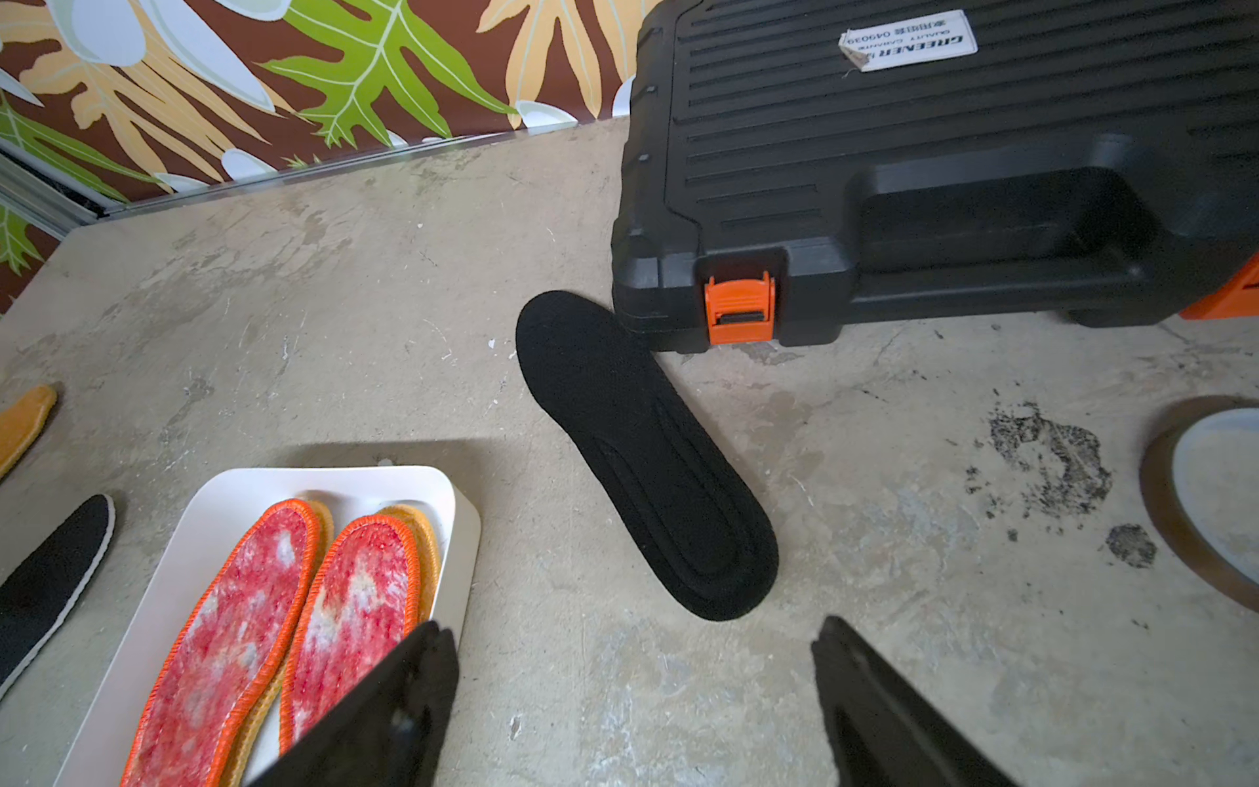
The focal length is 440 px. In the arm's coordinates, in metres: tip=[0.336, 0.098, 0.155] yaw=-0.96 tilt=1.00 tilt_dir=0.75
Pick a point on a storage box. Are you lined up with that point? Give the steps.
Storage box: at (464, 538)
Spot straight below the gripper: (691, 656)
Gap right in the picture ≈ -0.119 m
Gap up in the picture ≈ 0.053 m
Picture right, in the arm's axes = (cos(yaw), sin(yaw)) = (cos(-0.96), sin(-0.96)) = (0.574, -0.819)
Picture up, in the arm's axes = (-sin(yaw), cos(yaw)) = (0.819, 0.574)
Move = gap right * picture right + gap up * picture up = -0.119 * (0.574, -0.819) + 0.053 * (0.819, 0.574) = (-0.025, 0.128) m
Goal = tip + move = (0.336, 0.098) + (-0.025, 0.128) = (0.311, 0.226) m
Length of the move = sqrt((-0.025)^2 + 0.128^2) = 0.130 m
Lined up (within 0.02 m)? 0.130 >= 0.02, so no
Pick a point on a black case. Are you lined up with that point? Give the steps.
Black case: at (953, 136)
Spot straight below the gripper: (691, 656)
Gap right in the picture ≈ 0.152 m
Gap up in the picture ≈ 0.210 m
Picture right, in the arm's axes = (cos(yaw), sin(yaw)) = (cos(-0.96), sin(-0.96)) = (0.574, -0.819)
Picture up, in the arm's axes = (-sin(yaw), cos(yaw)) = (0.819, 0.574)
Move = gap right * picture right + gap up * picture up = 0.152 * (0.574, -0.819) + 0.210 * (0.819, 0.574) = (0.259, -0.004) m
Goal = tip + move = (0.336, 0.098) + (0.259, -0.004) = (0.595, 0.094) m
Length of the move = sqrt(0.259^2 + (-0.004)^2) = 0.259 m
Lined up (within 0.02 m)? 0.259 >= 0.02, so no
